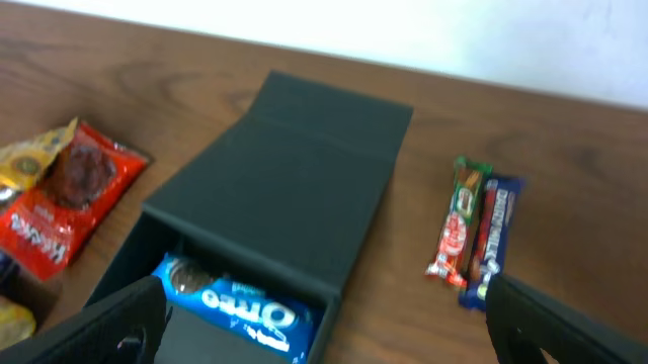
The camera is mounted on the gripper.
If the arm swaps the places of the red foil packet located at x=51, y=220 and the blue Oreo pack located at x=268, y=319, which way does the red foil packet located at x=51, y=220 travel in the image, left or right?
right
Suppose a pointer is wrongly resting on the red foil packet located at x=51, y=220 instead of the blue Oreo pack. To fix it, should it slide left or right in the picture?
right
